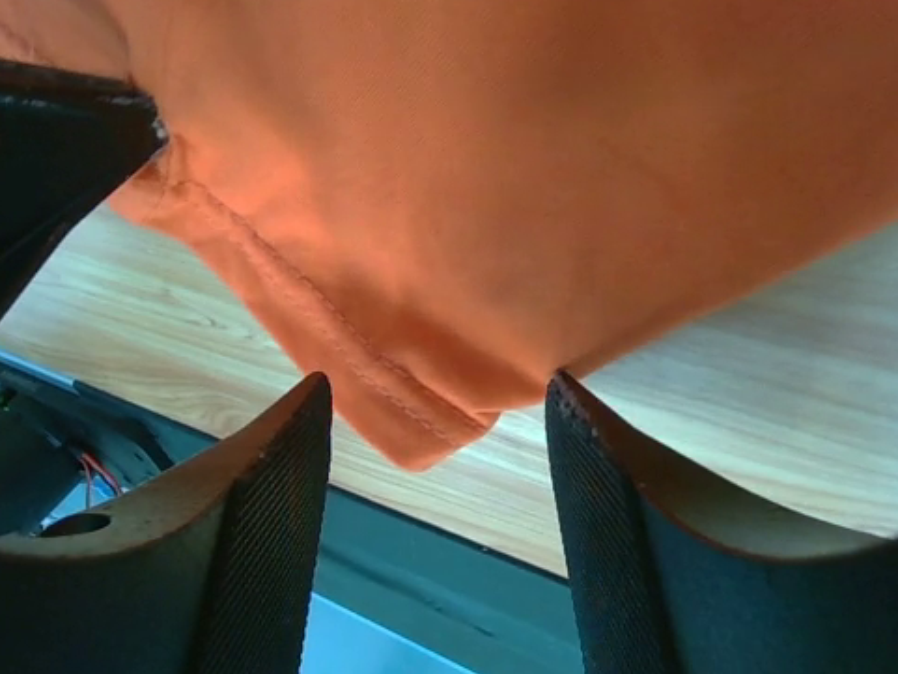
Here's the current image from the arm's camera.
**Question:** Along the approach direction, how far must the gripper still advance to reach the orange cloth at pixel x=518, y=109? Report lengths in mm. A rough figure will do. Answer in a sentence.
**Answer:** That'd be 10 millimeters.

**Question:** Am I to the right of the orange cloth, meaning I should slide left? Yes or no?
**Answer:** no

